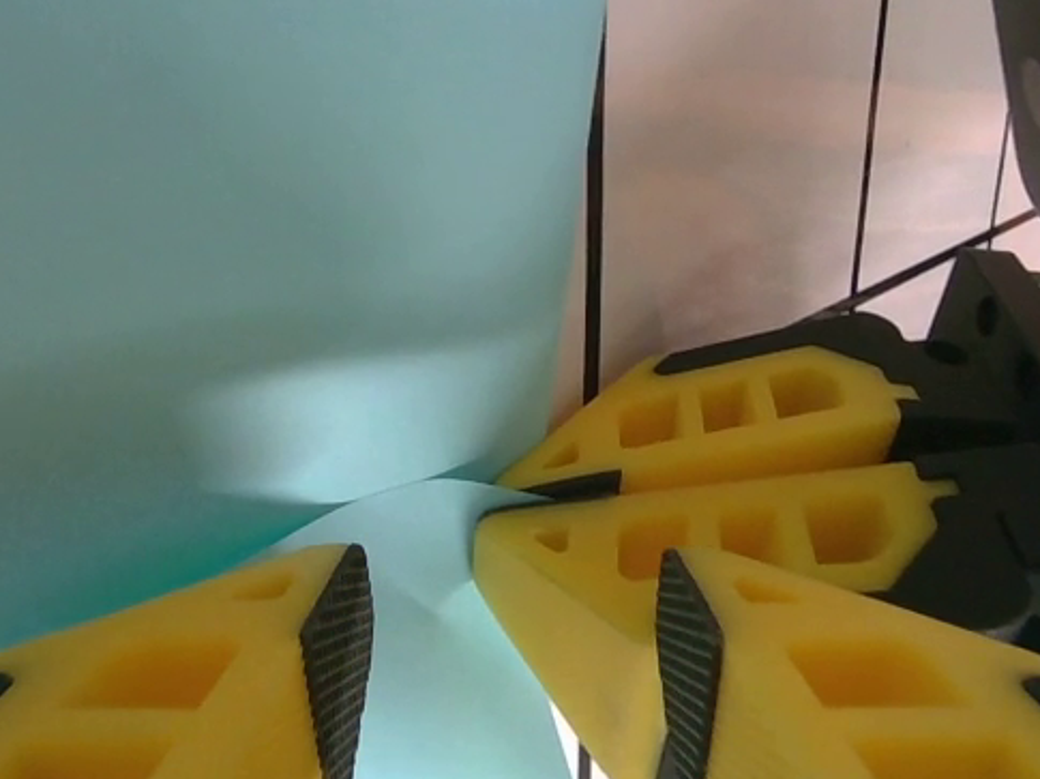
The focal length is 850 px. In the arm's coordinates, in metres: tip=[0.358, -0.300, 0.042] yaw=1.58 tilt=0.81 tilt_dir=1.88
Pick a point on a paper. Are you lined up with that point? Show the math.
Paper: pixel (459, 711)
Where the gripper would land if lowered vertically: (353, 489)
Offset right in the picture ~ 0.018 m
Offset up in the picture ~ -0.047 m
Picture right, in the arm's axes = (cos(yaw), sin(yaw)) = (cos(1.58), sin(1.58)) = (-0.009, 1.000)
Picture up, in the arm's axes = (-sin(yaw), cos(yaw)) = (-1.000, -0.009)
Move = offset right * picture right + offset up * picture up = 0.018 * (-0.009, 1.000) + (-0.047) * (-1.000, -0.009) = (0.047, 0.018) m
New position = tip + move = (0.358, -0.300) + (0.047, 0.018) = (0.405, -0.282) m
Distance to move = sqrt(0.047**2 + 0.018**2) = 0.050 m
Lined up (within 0.02 m)? 0.050 >= 0.02, so no
